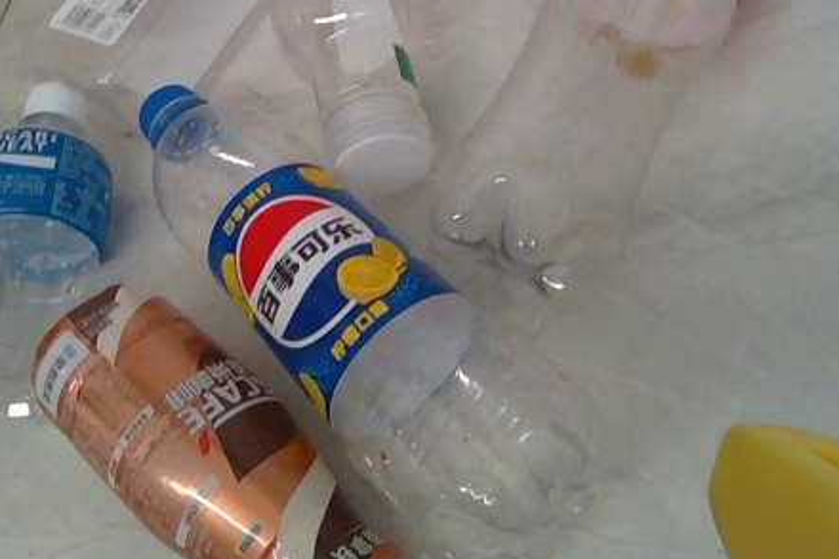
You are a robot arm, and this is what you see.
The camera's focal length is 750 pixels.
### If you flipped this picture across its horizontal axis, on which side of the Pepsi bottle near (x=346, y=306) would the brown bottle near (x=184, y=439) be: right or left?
Left.

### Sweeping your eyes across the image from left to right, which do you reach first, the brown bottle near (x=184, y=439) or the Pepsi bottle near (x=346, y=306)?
The brown bottle.

